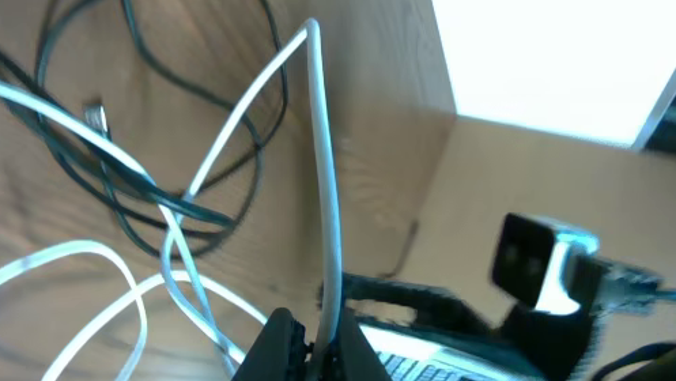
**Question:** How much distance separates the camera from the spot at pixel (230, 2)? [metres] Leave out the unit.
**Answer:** 0.340

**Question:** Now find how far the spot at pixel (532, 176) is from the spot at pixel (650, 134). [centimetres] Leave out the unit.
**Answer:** 22.1

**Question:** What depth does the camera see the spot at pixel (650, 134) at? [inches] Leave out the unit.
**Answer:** 34.4

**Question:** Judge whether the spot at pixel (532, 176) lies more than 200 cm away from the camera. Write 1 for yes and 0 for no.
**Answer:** 0

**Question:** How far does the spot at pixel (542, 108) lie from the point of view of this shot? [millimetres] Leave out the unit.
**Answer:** 919

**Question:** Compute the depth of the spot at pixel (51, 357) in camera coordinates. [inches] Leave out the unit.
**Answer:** 11.5

